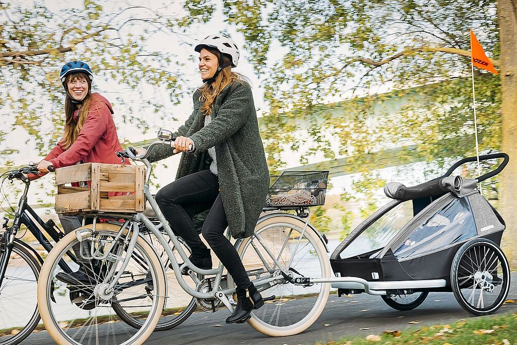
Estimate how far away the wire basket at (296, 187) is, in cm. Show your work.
Opposite edges: (268, 190), (326, 189)
True size ≈ 36.0 cm
Apparent size = √((326 − 268)² + (190 − 189)²) = 58 px
Focal length ≈ 650 px
Distance from the camera = focal length × true size / apparent size = 650 × 36.0 / 58 = 403.4 cm
